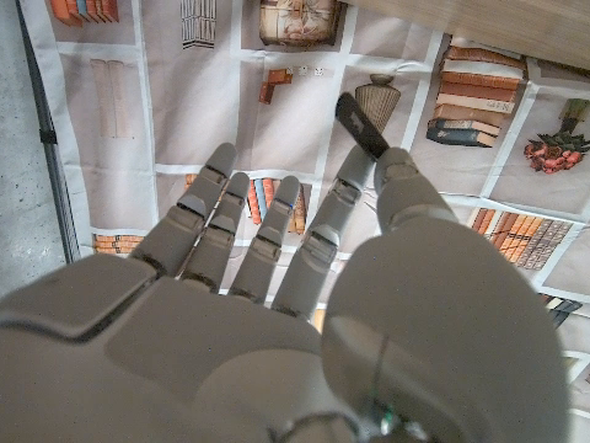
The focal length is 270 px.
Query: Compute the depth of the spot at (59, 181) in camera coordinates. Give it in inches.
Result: About 23.5 in.
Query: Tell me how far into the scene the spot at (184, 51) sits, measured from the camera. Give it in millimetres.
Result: About 492 mm.
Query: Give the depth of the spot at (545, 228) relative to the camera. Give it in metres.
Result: About 0.579 m.
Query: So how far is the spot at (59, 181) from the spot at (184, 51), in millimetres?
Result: About 413 mm.
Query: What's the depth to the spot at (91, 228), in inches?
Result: About 25.1 in.
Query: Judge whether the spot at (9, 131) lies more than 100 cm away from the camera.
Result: No.
